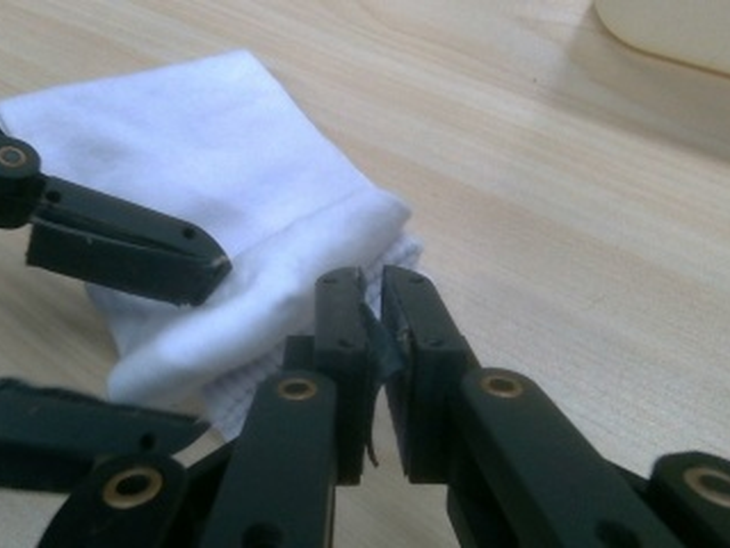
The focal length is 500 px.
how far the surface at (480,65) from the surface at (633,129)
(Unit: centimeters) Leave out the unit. 5.3
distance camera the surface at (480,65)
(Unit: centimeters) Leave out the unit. 17.4
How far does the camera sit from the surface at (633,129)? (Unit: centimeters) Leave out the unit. 15.8
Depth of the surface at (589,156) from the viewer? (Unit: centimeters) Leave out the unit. 15.7
